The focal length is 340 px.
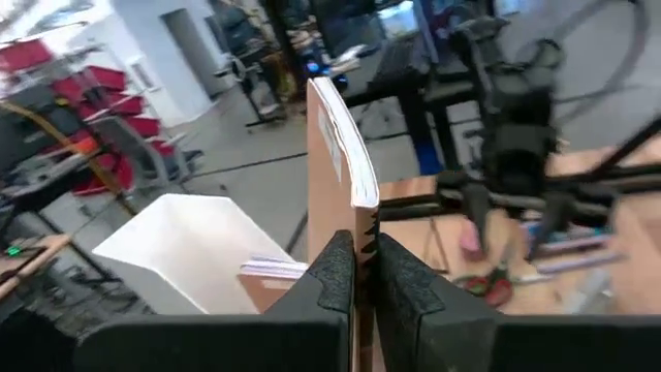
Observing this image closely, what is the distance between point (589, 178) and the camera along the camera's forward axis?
0.724 metres

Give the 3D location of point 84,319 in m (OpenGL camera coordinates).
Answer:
(-1.670, -0.874, -2.216)

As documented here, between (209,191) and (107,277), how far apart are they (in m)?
1.197

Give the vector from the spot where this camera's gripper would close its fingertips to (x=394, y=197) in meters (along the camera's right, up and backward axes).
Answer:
(0.166, -0.006, -0.860)

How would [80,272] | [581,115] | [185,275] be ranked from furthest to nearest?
1. [80,272]
2. [581,115]
3. [185,275]

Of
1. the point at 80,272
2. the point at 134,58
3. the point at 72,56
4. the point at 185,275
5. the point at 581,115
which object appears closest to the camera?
the point at 185,275

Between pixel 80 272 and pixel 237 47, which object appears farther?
pixel 237 47

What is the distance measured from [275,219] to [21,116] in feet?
5.739

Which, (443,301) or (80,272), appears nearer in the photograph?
(443,301)

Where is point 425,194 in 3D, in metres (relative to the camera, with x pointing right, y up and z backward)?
(0.253, -0.015, -0.921)

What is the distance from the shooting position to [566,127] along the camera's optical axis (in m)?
2.150

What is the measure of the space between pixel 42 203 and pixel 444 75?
2497 mm

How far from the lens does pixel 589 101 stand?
89.84 inches

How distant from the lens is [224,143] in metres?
4.670

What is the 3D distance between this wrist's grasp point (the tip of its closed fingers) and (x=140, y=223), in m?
0.338

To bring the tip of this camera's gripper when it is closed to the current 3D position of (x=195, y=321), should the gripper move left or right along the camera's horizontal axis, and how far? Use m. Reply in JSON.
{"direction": "left", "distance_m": 0.024}

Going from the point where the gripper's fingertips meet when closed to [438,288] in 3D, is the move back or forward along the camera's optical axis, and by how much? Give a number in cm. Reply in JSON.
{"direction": "back", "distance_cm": 4.2}

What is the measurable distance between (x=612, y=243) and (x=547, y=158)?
0.383 meters

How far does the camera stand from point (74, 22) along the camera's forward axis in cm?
397.0

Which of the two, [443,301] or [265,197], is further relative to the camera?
[265,197]

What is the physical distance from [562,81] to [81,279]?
406.6 cm

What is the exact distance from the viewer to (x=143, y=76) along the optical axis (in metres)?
4.645

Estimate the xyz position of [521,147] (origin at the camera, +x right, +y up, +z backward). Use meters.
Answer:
(0.206, 0.046, -0.364)

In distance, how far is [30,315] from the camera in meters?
1.855

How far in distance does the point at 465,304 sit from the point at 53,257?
2.379 meters

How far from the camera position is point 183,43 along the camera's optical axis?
498.4 cm

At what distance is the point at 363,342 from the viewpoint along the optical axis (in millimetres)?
95
